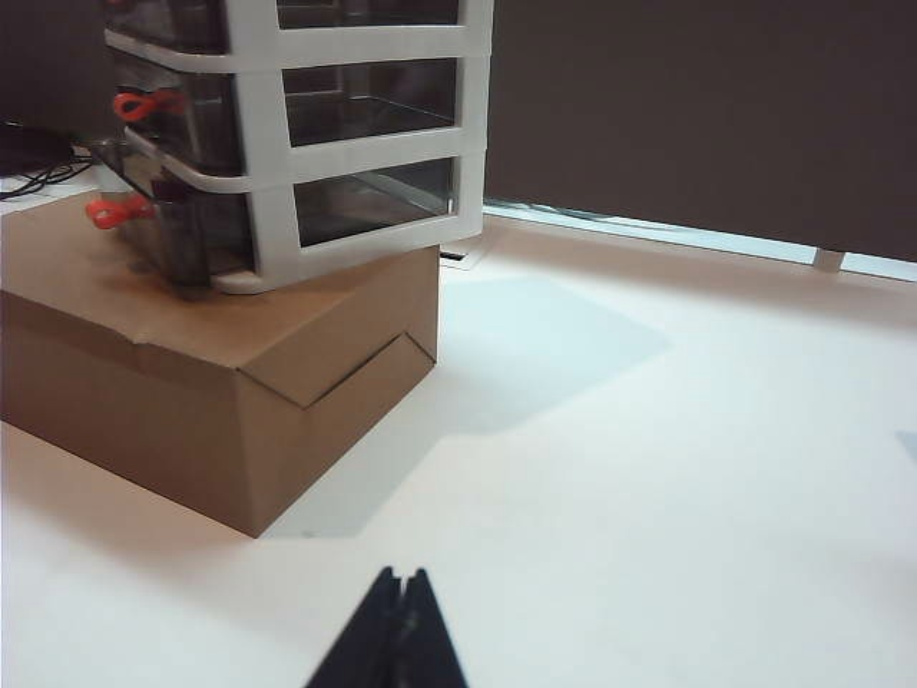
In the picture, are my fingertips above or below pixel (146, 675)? above
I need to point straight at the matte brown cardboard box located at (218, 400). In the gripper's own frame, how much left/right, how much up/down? left: 9.7 cm, down: 8.0 cm
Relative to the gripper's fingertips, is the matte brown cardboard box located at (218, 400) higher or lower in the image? higher
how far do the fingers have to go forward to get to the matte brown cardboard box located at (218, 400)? approximately 15.3 cm
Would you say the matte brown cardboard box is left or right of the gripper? left
